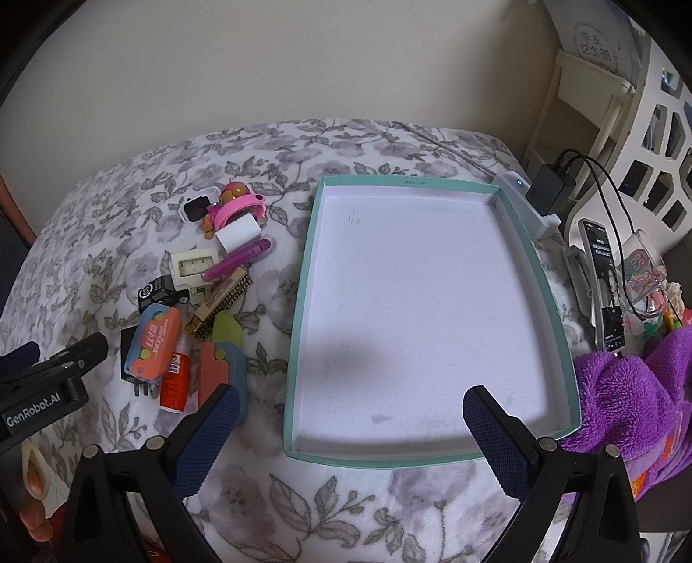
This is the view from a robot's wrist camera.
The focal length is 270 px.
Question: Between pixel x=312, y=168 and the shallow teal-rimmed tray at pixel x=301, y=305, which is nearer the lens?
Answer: shallow teal-rimmed tray at pixel x=301, y=305

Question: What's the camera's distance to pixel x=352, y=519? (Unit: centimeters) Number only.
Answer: 13.8

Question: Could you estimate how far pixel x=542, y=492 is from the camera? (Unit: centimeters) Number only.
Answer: 3.7

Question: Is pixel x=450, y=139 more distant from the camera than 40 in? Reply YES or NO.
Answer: NO.

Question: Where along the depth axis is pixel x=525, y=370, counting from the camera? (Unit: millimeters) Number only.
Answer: 189

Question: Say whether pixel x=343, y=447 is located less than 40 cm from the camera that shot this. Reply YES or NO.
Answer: YES.

